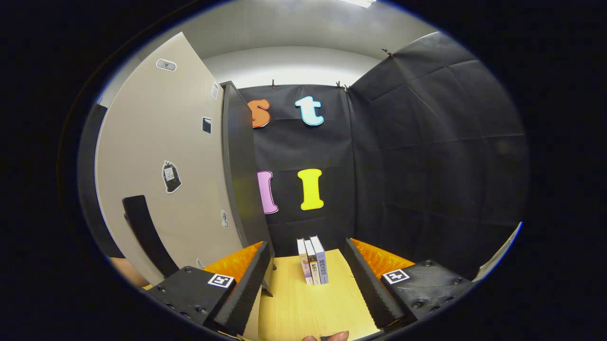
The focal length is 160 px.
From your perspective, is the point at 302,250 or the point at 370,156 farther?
the point at 370,156

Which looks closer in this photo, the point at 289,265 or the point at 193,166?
the point at 193,166

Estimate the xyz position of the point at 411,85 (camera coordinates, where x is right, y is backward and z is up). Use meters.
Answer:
(0.518, -0.473, 0.489)

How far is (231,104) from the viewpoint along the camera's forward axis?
0.399 m

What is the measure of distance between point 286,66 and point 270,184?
1.146 m

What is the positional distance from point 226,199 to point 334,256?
0.692 m

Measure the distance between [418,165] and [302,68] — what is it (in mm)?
1247

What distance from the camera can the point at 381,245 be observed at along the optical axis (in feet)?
2.510

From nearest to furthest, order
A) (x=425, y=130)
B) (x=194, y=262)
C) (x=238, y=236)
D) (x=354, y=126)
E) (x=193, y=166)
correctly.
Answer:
(x=194, y=262) < (x=193, y=166) < (x=238, y=236) < (x=425, y=130) < (x=354, y=126)

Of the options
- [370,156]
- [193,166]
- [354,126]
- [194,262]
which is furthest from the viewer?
[354,126]

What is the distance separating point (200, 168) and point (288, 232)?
856 mm

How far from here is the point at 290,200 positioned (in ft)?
3.222

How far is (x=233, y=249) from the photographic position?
320mm

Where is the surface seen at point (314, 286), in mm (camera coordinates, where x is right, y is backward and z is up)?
(44, -490, -556)

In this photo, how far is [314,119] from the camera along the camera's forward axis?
102.0cm

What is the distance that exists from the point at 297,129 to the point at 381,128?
0.550m

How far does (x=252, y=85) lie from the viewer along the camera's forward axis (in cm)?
94.0

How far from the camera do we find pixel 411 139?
576 mm

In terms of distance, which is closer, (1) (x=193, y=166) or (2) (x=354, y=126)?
(1) (x=193, y=166)

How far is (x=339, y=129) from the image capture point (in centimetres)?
105.7

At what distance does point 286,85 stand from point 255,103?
0.306m

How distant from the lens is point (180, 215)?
173mm

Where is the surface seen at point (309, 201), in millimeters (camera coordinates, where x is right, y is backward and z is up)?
(32, -1004, -204)
